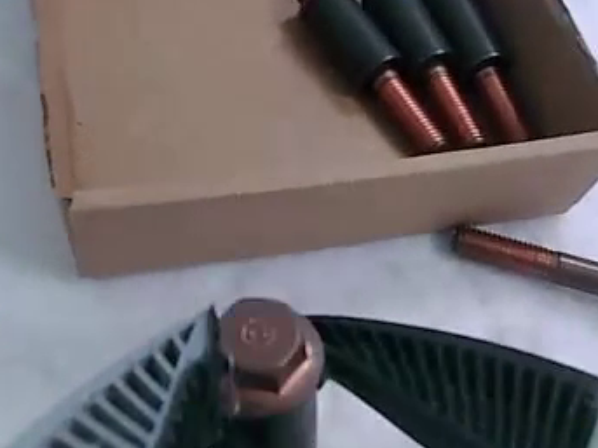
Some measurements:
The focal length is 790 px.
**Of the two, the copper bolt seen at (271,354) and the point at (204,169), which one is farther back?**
The point at (204,169).

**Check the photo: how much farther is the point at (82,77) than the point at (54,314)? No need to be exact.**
3 centimetres.

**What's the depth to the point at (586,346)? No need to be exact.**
22 centimetres.

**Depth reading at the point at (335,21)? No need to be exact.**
25 centimetres.

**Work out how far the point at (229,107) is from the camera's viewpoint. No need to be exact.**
24 centimetres.

